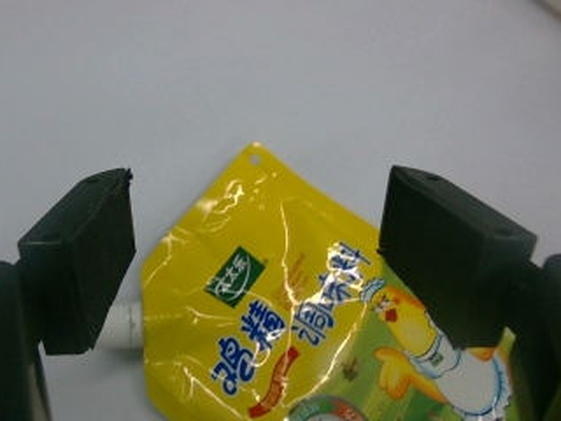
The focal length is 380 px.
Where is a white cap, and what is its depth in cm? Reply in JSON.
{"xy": [120, 337], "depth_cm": 17.9}
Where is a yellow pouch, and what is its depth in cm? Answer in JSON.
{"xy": [293, 335], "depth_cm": 19.0}
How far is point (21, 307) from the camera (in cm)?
6.3
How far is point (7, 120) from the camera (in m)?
0.246
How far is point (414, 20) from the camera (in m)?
0.341
